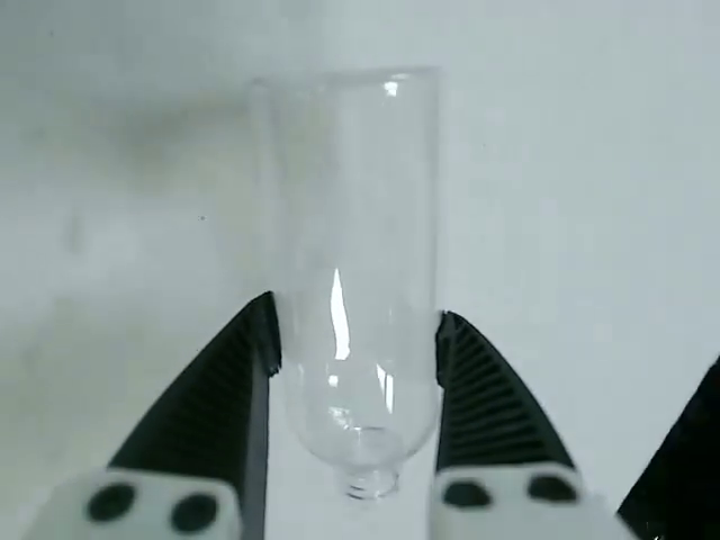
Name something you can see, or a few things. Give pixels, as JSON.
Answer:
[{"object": "clear bottle", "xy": [350, 215]}]

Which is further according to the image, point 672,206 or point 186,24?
point 672,206

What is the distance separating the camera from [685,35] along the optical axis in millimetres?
200

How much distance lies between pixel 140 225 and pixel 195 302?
0.096 feet

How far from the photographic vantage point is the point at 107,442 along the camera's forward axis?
0.557ft

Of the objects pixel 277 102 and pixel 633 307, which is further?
pixel 633 307

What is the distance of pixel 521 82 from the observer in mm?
181

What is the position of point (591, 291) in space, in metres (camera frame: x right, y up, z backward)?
(0.099, -0.010, -0.227)

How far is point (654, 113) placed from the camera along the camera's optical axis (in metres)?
0.207

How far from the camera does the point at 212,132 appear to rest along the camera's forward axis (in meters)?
0.149

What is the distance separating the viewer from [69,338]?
154 millimetres

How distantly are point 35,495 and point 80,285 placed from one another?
0.250ft

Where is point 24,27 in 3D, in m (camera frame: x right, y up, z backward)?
(-0.086, 0.061, -0.125)

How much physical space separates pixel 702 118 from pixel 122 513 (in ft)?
0.818

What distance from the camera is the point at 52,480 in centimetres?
16.7

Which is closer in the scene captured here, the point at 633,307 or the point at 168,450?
the point at 168,450

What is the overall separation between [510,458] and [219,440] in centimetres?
5.0

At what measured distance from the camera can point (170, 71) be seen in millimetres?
140
